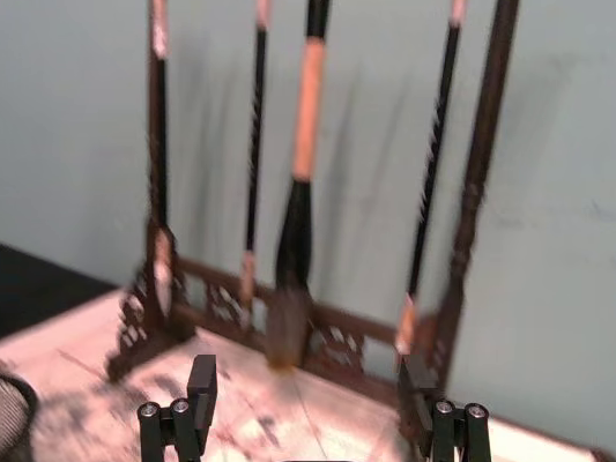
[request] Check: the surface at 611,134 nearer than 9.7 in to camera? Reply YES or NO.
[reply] NO
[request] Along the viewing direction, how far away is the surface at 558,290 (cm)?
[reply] Its depth is about 35.8 cm.
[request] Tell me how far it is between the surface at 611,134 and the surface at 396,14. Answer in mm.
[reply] It comes to 185 mm.
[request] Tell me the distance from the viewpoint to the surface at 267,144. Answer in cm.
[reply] It's roughly 46.0 cm from the lens.
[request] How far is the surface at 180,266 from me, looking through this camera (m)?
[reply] That's 0.436 m.
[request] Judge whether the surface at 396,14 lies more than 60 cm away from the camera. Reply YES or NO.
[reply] NO
